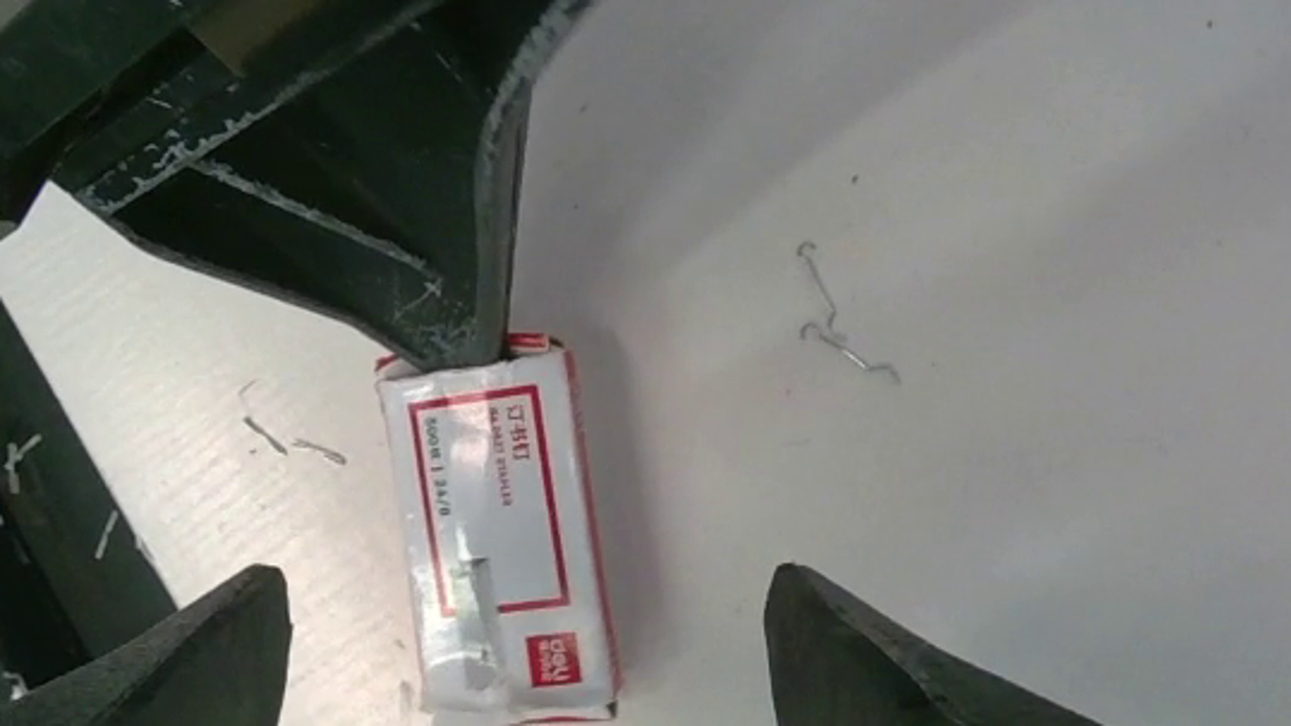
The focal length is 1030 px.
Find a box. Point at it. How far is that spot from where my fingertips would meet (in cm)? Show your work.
Where the fingertips would meet: at (525, 586), depth ≈ 14.9 cm
Box: at (518, 660), depth ≈ 19.9 cm
Forward = object depth − fingertip depth = 19.9 − 14.9 = 5.0 cm
Right of the fingertips ≈ -0.2 cm
Down from the fingertips ≈ 2.0 cm
Straight-line distance = √(forward² + right² + down²) = √(5.0² + (-0.2)² + 2.0²) = 5.4 cm
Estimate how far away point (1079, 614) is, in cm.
19.7
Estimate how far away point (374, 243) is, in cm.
16.1
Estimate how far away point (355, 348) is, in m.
0.225
